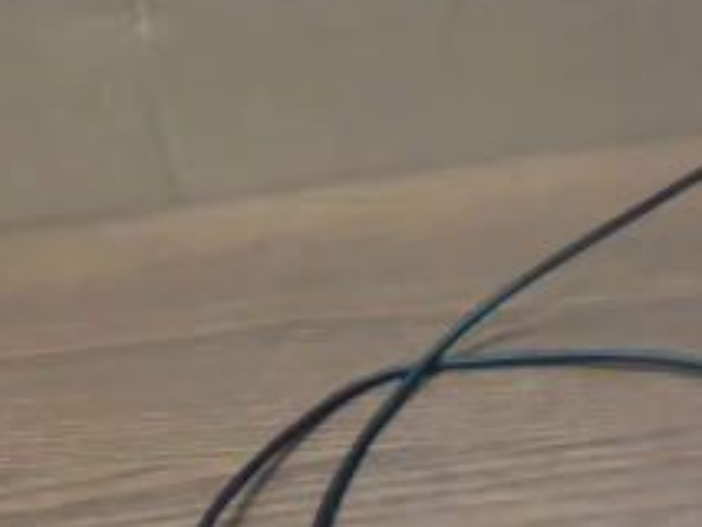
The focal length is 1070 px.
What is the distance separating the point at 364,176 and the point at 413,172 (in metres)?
0.03

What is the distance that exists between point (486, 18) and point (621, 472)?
0.29 meters

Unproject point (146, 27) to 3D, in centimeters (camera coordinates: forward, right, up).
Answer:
(60.1, -11.8, 13.5)

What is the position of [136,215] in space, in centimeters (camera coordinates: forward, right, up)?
(64.1, -13.2, 2.9)

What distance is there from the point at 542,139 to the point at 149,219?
230 millimetres

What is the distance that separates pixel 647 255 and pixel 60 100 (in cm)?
33.9

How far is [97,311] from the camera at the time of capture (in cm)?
54.0

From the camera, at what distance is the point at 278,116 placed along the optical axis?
0.62 meters

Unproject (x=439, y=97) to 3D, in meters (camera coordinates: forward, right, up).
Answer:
(0.614, 0.047, 0.094)

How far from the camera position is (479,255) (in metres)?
0.53

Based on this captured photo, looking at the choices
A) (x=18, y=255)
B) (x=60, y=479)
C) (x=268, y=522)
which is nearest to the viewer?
(x=268, y=522)

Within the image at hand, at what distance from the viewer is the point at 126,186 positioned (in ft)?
2.12

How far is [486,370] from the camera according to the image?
0.45m

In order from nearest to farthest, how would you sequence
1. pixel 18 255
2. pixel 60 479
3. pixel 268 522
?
pixel 268 522, pixel 60 479, pixel 18 255

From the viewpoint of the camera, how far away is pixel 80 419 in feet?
1.50

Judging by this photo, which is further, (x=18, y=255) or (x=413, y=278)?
(x=18, y=255)

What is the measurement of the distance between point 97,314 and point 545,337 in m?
0.22

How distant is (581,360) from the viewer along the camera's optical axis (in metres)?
0.44

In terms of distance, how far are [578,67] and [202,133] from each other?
213mm

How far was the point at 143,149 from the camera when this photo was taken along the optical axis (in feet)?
2.08

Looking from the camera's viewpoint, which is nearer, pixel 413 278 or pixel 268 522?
pixel 268 522

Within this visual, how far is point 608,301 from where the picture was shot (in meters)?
0.48

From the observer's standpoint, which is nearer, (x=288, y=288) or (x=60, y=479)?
(x=60, y=479)
